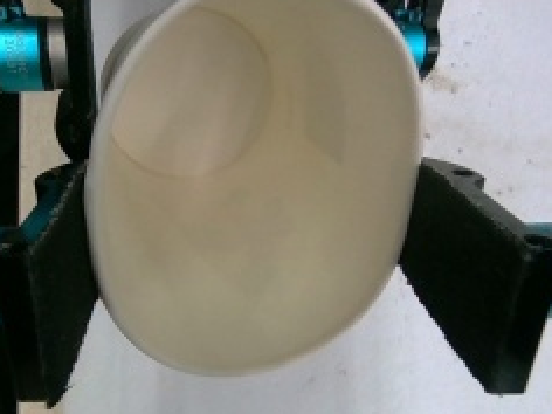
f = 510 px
The spot at <382, 214> — depth? In m, please. Round it.
Roughly 0.11 meters
Depth estimate for the spot at <550, 66>, please. In m, please. Round it.
Roughly 0.28 meters
Need depth of the spot at <181, 319> from the camera. In m, please. Round it.
Roughly 0.10 meters
is the spot at <33, 38> behind the spot at <251, 73> depth-wise
Answer yes or no.
No
Give me the direct distance from the spot at <141, 361> to the spot at <181, 319>. In m, please. Round it.
Roughly 0.10 meters
Say the depth of the spot at <471, 47>. In m, please. Round it.
Roughly 0.27 meters
Tell me the distance from the camera to the spot at <141, 361>. In m, please. Round it.
Roughly 0.19 meters
